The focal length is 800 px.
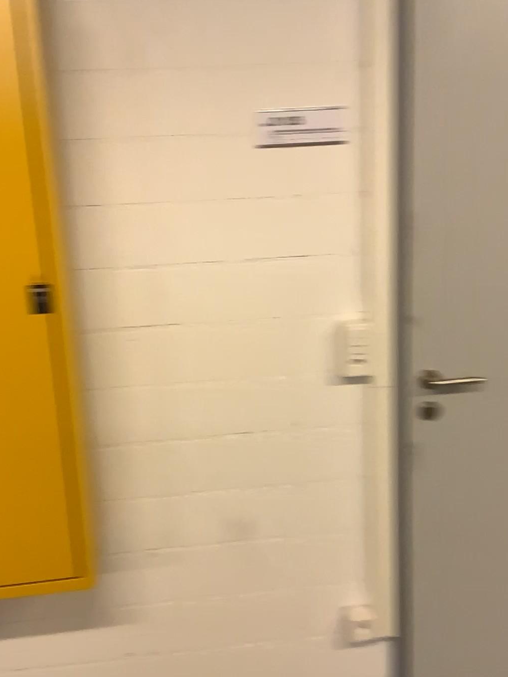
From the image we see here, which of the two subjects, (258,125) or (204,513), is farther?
(204,513)

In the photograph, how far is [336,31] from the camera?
6.27ft

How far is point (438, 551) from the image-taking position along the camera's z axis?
88.2 inches

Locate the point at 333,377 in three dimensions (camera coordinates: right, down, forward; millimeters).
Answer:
(203, 102, 2070)

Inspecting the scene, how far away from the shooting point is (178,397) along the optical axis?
2035 millimetres

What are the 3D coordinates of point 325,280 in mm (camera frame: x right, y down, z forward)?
(181, -147, 2034)

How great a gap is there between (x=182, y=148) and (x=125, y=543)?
3.34 ft

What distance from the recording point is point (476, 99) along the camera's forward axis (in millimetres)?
2000

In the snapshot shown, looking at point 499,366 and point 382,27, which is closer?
point 382,27

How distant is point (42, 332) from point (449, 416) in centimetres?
111

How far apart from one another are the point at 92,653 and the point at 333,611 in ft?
2.18

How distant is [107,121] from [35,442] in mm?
757

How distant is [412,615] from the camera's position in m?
2.27

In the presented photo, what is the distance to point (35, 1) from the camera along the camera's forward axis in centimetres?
178

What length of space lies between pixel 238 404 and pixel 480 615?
0.96 m

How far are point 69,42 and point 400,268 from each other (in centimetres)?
96

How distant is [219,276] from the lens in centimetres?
199

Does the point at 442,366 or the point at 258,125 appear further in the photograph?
the point at 442,366

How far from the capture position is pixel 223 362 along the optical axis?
6.69 feet

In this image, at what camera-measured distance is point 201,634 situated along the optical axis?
2.18 meters

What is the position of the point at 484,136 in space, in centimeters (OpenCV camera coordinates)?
(57, -50, 202)
